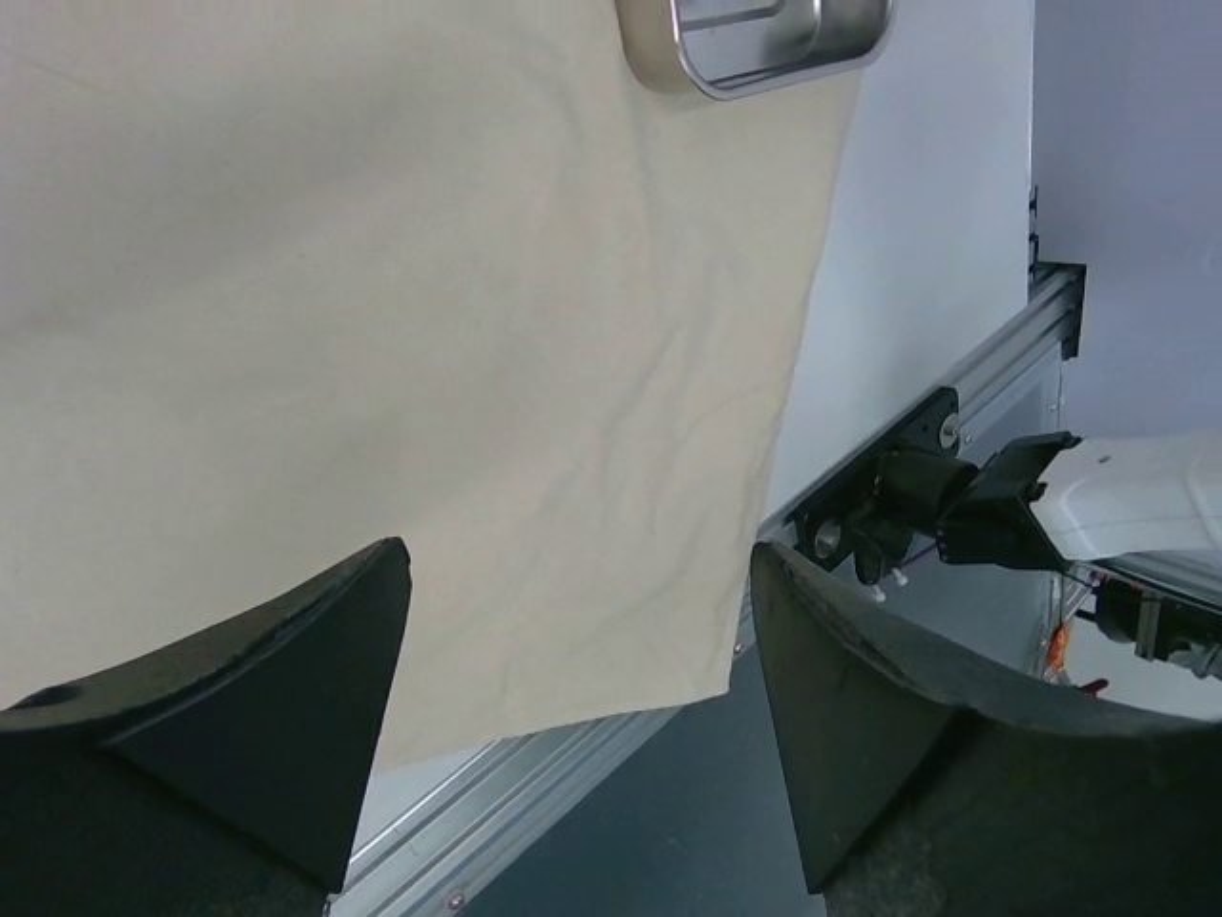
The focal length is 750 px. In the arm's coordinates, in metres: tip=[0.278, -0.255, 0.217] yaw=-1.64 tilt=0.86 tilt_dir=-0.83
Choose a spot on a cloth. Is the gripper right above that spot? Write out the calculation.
Cloth: pixel (363, 272)
Going straight down, the gripper lands at: (296, 392)
Gap right in the image: about 0.032 m
Gap up in the image: about 0.045 m
Image right, in the arm's axes = (cos(yaw), sin(yaw)) = (cos(-1.64), sin(-1.64)) = (-0.069, -0.998)
Image up, in the arm's axes = (-sin(yaw), cos(yaw)) = (0.998, -0.069)
Move = gap right * image right + gap up * image up = 0.032 * (-0.069, -0.998) + 0.045 * (0.998, -0.069) = (0.043, -0.035) m
New position = tip + move = (0.278, -0.255) + (0.043, -0.035) = (0.321, -0.290) m
Length of the move = sqrt(0.043^2 + (-0.035)^2) = 0.055 m
Lined up (within 0.02 m)? 0.055 >= 0.02, so no
